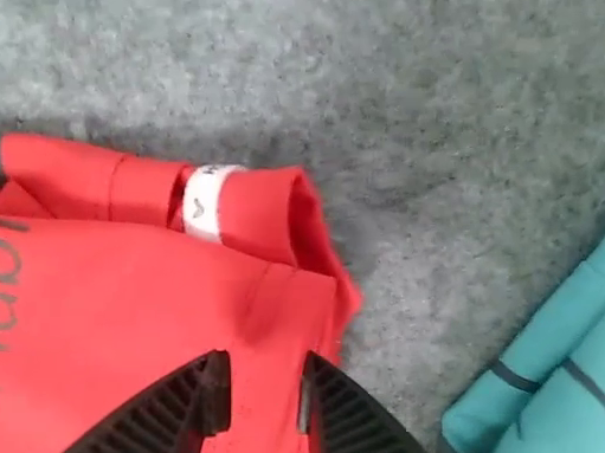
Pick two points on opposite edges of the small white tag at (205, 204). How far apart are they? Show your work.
Real size ≈ 2.1 cm
Endpoints: (195, 235), (220, 165)
Size in the image = √((220 − 195)² + (235 − 165)²) = 74 px
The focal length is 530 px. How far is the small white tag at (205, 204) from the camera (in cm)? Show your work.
Distance = focal length × real size / size in the image = 530 × 2.1 / 74 = 15.0 cm
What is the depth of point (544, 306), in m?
0.169
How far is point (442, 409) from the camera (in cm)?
18.5
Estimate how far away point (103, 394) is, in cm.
16.2
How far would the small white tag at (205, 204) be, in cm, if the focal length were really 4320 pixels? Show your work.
Distance = focal length × real size / size in the image = 4320 × 2.1 / 74 = 122.6 cm
